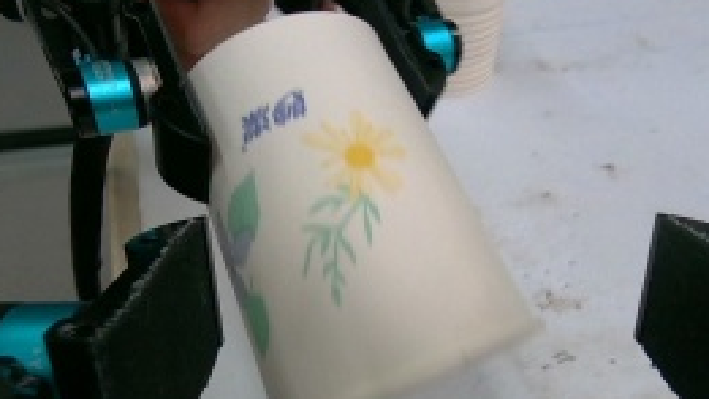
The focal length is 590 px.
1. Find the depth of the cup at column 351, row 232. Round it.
about 11 centimeters
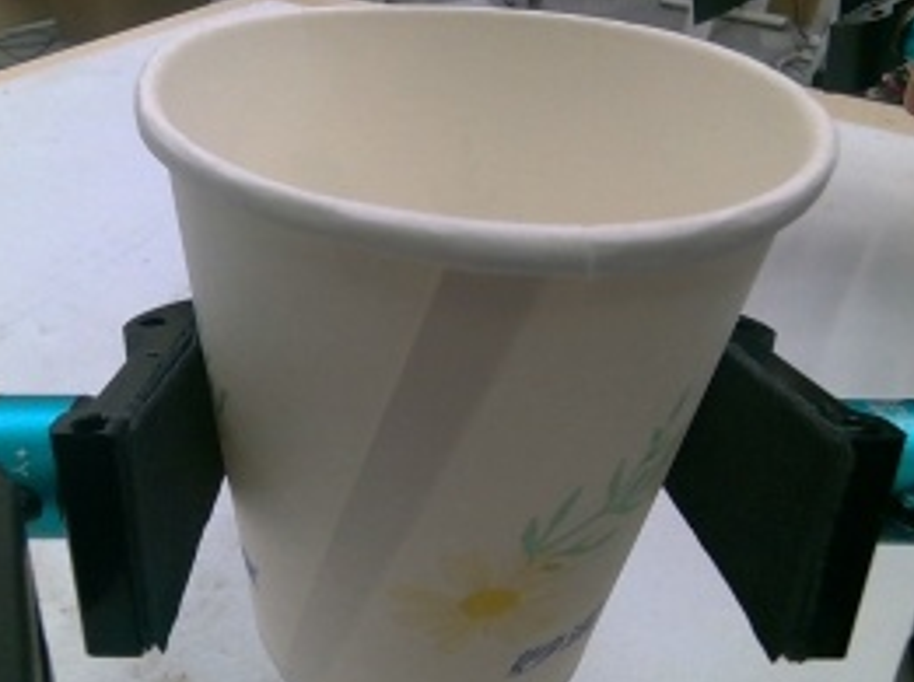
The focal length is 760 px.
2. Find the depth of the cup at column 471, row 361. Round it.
about 6 centimeters
